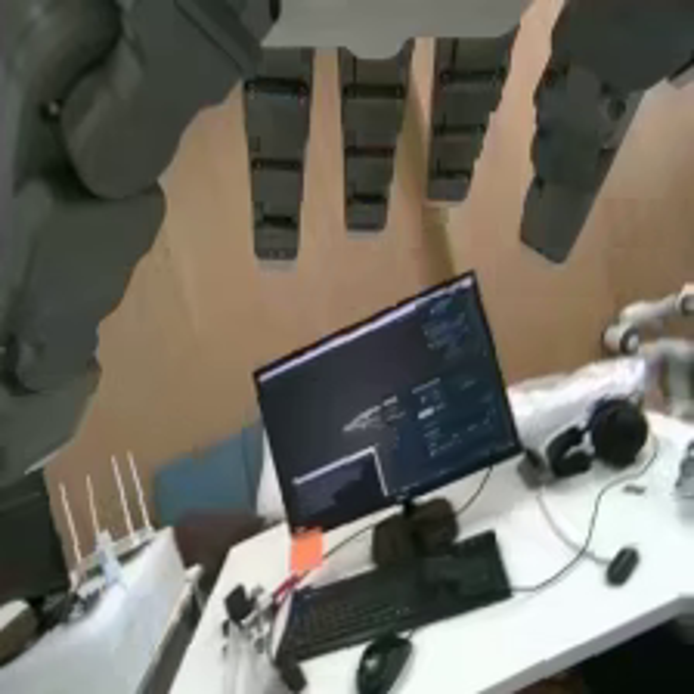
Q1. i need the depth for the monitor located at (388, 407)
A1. It's about 0.97 m away.

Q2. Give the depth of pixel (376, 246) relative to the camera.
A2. It's 2.71 m away.

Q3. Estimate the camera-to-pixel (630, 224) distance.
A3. I'd say 2.68 m.

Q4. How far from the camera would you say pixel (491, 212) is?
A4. It's roughly 2.54 m from the lens.

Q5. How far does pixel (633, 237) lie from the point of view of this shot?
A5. Maybe 2.68 m.

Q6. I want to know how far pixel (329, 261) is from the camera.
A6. Close to 2.70 m.

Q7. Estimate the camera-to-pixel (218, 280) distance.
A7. 2.69 m.

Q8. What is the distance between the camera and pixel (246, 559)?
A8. It's about 1.23 m away.

